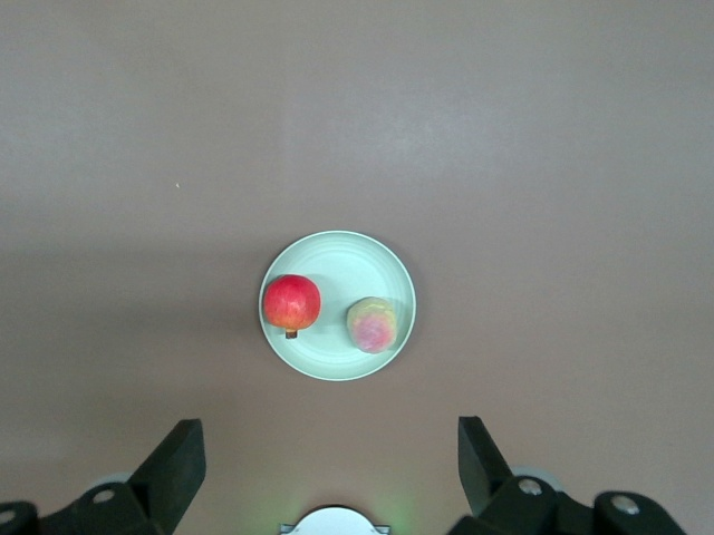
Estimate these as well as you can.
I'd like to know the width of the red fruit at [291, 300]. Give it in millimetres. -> Roughly 78 mm.
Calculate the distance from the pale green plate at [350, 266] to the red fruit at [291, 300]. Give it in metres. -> Roughly 0.105 m.
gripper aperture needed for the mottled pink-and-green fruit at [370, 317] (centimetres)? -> Roughly 6.7 cm.
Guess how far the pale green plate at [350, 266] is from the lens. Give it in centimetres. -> Roughly 62.8 cm.
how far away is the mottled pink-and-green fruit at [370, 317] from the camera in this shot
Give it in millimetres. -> Roughly 588 mm.
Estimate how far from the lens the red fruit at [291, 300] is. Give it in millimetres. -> Roughly 572 mm.
